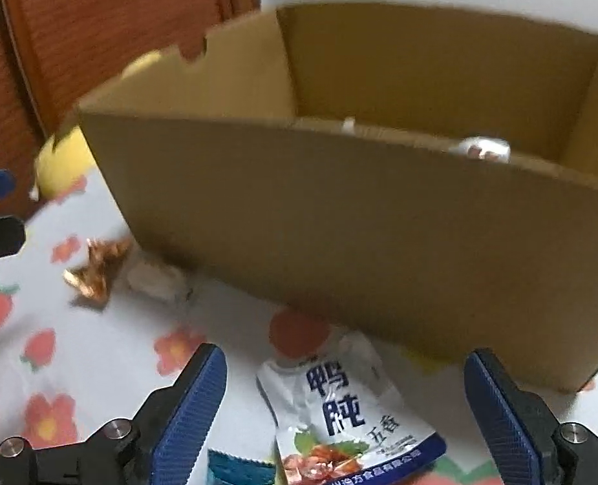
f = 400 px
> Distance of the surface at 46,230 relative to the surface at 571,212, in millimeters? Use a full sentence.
The segment joining the surface at 571,212 and the surface at 46,230 has a length of 405 millimeters.
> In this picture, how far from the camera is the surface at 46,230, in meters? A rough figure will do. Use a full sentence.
The surface at 46,230 has a depth from the camera of 0.33 meters.
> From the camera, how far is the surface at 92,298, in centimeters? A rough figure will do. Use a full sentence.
The surface at 92,298 is at a depth of 26 centimeters.
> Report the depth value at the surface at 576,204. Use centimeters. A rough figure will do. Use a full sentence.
The range from the camera to the surface at 576,204 is 9 centimeters.
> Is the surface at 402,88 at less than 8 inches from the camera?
no
